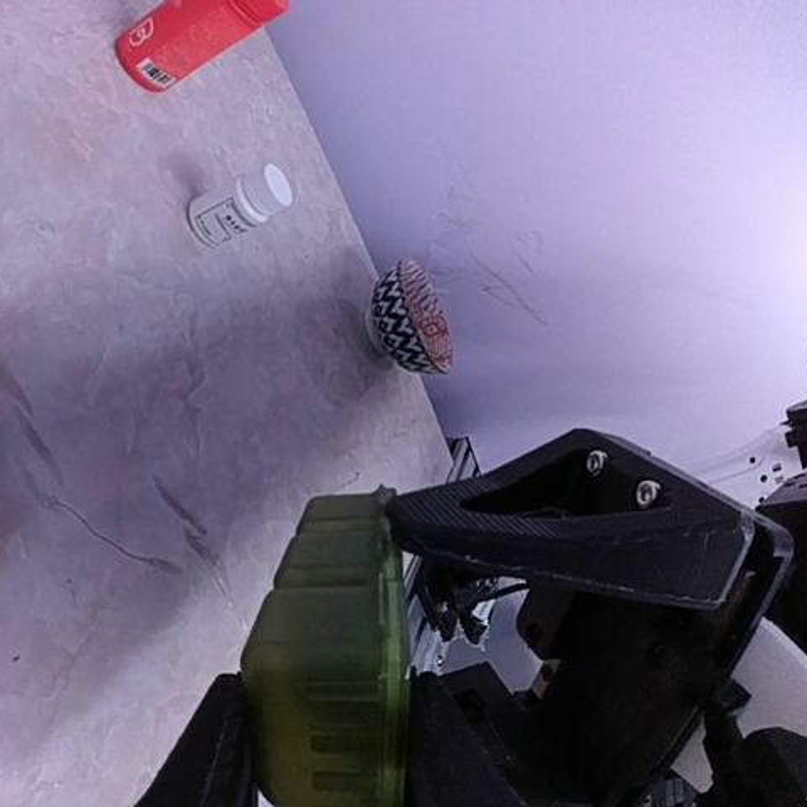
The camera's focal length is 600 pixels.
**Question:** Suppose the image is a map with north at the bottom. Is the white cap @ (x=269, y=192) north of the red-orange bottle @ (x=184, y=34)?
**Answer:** Yes

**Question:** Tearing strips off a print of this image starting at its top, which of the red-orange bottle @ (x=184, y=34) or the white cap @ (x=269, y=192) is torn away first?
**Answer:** The red-orange bottle

